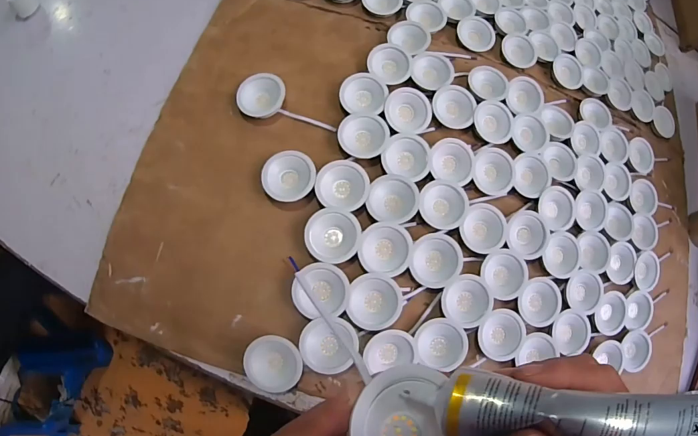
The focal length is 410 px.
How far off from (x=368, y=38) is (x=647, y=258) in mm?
636

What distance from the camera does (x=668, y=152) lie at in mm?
716

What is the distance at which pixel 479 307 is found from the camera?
0.542 metres

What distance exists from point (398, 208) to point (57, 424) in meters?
1.199

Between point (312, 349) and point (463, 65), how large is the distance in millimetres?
542

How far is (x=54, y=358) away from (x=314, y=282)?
3.089 ft

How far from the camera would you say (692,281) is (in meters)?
0.643

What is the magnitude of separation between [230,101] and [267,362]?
383 millimetres

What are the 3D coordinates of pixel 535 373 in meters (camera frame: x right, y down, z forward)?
(0.080, 0.068, 0.156)

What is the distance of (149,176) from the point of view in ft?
1.815

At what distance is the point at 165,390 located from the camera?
3.784ft

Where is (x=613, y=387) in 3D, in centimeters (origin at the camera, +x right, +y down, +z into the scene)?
(11.6, 7.5, 14.3)

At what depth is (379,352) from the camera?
510mm

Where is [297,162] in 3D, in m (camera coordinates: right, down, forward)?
(-0.069, -0.075, 0.550)

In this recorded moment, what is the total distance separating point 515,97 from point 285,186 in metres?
0.420

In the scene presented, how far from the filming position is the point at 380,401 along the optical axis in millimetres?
194

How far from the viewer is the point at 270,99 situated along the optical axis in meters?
0.574

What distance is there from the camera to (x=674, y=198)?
2.241 feet
